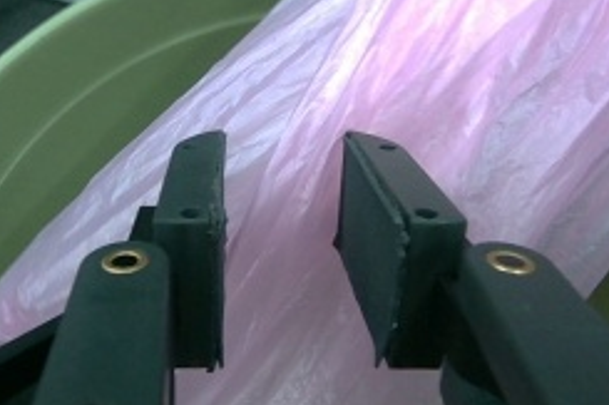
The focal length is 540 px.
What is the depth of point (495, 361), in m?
0.061
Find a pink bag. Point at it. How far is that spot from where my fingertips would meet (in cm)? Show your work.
Where the fingertips would meet: pixel (286, 207), depth ≈ 11.4 cm
Pink bag: pixel (510, 60), depth ≈ 12.8 cm
Forward = object depth - fingertip depth = 12.8 - 11.4 = 1.4 cm
Right of the fingertips ≈ 5.5 cm
Down from the fingertips ≈ -3.4 cm
Distance = √(forward² + right² + down²) = √(1.4² + 5.5² + (-3.4)²) = 6.6 cm
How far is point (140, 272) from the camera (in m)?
0.070
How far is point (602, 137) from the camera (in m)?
0.115
